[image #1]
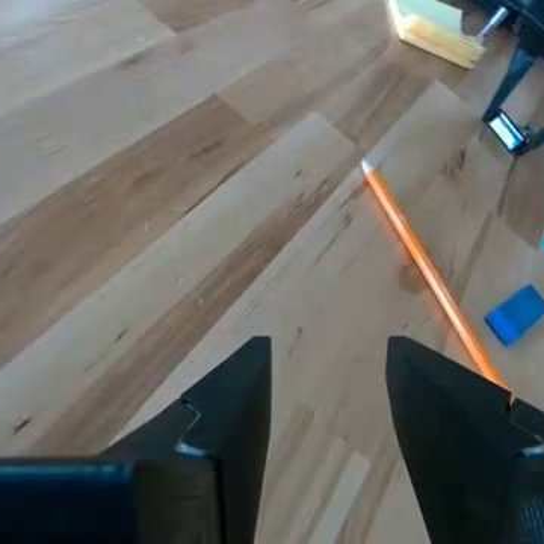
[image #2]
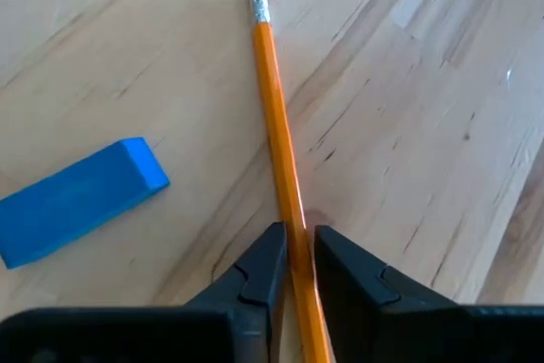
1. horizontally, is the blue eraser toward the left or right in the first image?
right
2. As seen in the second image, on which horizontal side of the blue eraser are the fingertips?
right
